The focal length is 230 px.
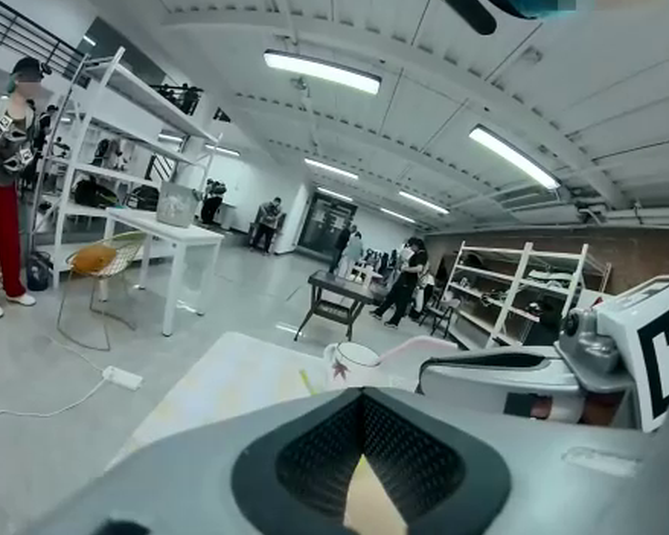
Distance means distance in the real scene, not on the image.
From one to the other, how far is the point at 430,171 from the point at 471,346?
10.521 feet

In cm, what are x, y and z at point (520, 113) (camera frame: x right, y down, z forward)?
(165.8, -144.4, 150.4)

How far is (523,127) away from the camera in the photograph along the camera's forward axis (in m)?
1.549

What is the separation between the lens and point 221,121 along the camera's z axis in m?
5.010

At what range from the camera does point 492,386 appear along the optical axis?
108mm

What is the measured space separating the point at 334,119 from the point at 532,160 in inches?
114.35

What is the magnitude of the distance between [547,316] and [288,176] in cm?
550.8

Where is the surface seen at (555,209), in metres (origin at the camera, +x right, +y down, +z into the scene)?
(3.145, -0.884, 2.438)

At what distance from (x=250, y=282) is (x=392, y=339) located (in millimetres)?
2196

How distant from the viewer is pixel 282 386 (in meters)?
0.367

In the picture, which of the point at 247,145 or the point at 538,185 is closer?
the point at 538,185

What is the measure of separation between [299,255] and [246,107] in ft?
10.820

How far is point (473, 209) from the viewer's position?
4373 mm

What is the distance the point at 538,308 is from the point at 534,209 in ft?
5.340

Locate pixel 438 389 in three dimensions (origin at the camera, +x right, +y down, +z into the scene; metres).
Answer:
(0.070, 0.084, 0.137)

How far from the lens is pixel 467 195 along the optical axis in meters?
4.150

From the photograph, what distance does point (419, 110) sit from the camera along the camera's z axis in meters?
2.412

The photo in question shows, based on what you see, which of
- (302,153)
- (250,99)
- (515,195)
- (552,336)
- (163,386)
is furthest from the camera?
(302,153)

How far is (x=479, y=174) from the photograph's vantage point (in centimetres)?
327.6

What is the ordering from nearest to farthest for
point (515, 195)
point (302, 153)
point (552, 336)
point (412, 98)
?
point (552, 336) → point (412, 98) → point (515, 195) → point (302, 153)

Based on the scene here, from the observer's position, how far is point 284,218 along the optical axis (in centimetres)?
527.1

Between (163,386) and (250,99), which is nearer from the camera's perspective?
(163,386)

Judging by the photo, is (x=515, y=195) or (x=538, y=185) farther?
(x=515, y=195)
